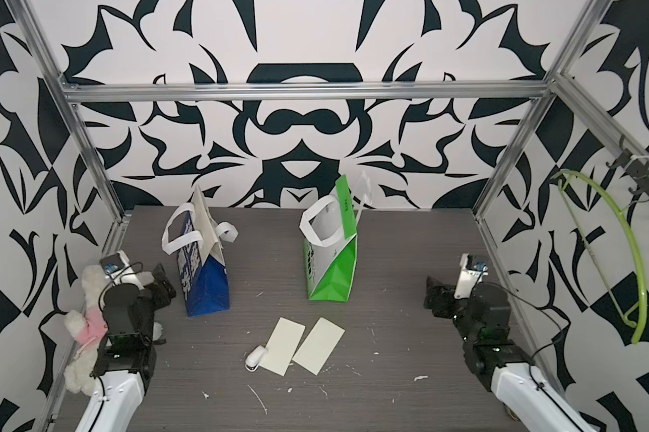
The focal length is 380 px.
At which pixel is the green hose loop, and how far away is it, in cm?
(627, 319), 71.0 cm
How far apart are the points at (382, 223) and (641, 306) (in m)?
0.660
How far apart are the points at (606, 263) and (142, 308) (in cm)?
91.6
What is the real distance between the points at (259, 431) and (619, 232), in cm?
80.6
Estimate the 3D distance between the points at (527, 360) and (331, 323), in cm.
46.1
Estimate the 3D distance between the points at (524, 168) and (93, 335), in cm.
119.5
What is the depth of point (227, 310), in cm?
100.2
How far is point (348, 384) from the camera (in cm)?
88.7
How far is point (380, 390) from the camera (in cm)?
86.9
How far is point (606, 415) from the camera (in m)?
0.800
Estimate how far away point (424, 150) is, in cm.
111.3
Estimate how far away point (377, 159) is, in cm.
112.9
